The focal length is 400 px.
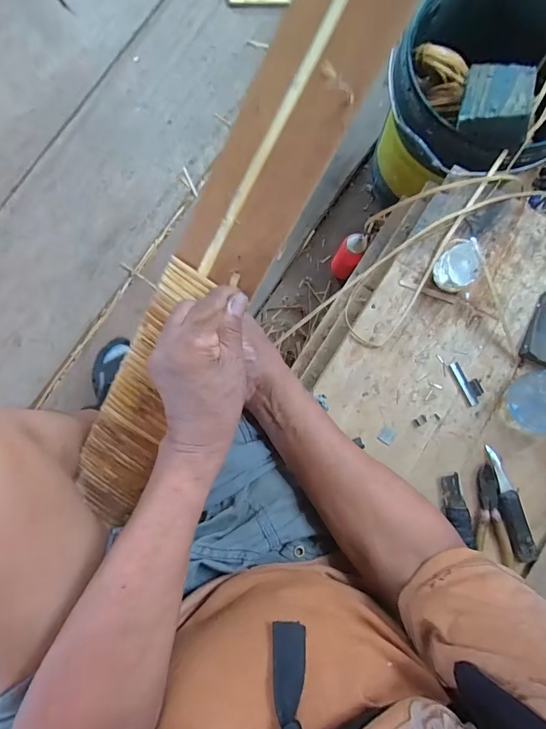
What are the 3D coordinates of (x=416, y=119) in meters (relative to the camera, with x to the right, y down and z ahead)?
(0.218, -0.372, 0.602)

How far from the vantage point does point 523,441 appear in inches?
21.15

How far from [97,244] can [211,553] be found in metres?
0.734

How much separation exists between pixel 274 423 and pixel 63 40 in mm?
1056

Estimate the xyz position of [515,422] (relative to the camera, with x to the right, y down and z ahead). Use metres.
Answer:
(0.318, 0.076, 0.520)

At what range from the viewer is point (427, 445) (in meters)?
0.528

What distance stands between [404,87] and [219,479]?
2.061ft

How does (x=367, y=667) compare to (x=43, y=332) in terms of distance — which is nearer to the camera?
(x=367, y=667)

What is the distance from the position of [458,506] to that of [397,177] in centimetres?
60.6

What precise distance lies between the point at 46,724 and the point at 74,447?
0.231 metres

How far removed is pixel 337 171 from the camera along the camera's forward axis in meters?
0.893

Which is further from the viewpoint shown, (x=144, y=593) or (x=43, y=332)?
(x=43, y=332)

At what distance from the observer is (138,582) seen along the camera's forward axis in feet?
0.844

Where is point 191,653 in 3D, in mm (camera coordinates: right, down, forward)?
(-59, 209, 287)

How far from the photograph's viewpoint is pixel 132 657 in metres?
0.246

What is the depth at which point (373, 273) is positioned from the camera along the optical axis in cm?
62.4

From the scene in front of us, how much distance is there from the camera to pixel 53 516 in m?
0.302

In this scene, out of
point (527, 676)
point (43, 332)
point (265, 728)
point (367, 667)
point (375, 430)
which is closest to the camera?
point (527, 676)

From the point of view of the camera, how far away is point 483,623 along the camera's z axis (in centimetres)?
25.1

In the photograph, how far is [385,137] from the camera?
755mm

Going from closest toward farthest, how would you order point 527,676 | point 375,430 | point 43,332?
point 527,676
point 375,430
point 43,332

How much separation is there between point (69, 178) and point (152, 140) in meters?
0.200

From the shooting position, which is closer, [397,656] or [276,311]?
[397,656]
